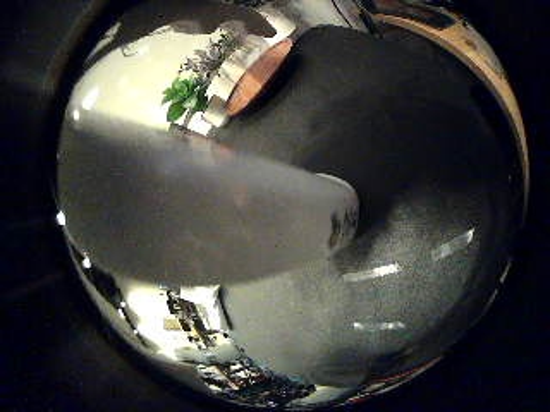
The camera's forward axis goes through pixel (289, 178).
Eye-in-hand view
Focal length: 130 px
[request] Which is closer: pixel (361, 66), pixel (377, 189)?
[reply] pixel (377, 189)
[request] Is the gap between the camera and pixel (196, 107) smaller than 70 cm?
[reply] yes
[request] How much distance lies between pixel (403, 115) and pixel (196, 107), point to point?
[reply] around 42.0 cm
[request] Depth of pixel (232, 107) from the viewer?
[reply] around 29.4 cm
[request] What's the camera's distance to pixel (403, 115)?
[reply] around 9.2 cm
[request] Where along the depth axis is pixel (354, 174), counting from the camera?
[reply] around 11.3 cm
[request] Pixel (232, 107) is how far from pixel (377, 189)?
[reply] around 35.6 cm
